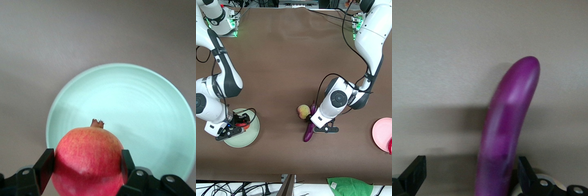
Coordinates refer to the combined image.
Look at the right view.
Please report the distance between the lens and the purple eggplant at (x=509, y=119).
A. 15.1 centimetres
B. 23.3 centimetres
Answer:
A. 15.1 centimetres
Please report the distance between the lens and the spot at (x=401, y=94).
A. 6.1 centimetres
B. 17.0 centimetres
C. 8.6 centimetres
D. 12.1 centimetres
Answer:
B. 17.0 centimetres
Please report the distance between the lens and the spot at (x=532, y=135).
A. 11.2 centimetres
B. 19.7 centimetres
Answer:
B. 19.7 centimetres
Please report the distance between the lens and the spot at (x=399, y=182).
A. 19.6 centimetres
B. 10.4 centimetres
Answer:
B. 10.4 centimetres
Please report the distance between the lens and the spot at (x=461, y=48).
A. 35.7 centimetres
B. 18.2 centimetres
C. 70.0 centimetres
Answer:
B. 18.2 centimetres
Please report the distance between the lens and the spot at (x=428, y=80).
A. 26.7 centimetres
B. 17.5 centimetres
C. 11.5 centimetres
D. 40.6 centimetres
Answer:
B. 17.5 centimetres
